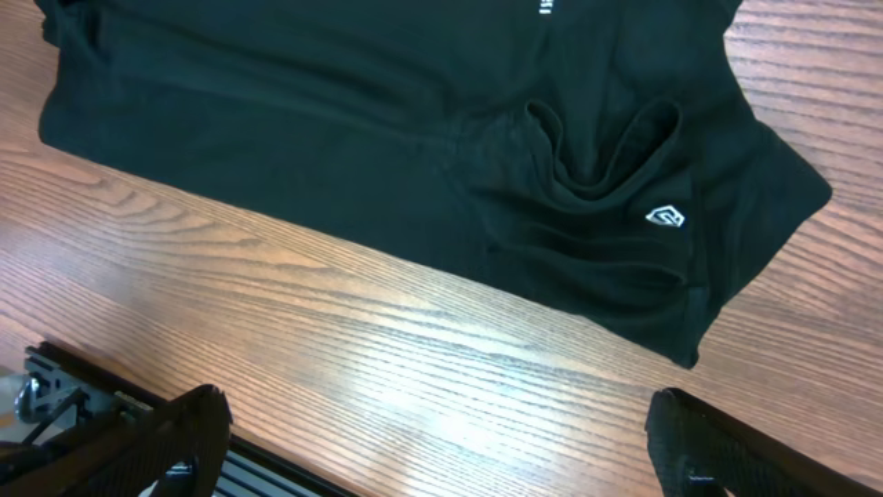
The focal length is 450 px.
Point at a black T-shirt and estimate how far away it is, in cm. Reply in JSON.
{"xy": [519, 140], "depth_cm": 31.1}
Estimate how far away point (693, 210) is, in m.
0.256
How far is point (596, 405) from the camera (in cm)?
34.1
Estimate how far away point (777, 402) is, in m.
0.306
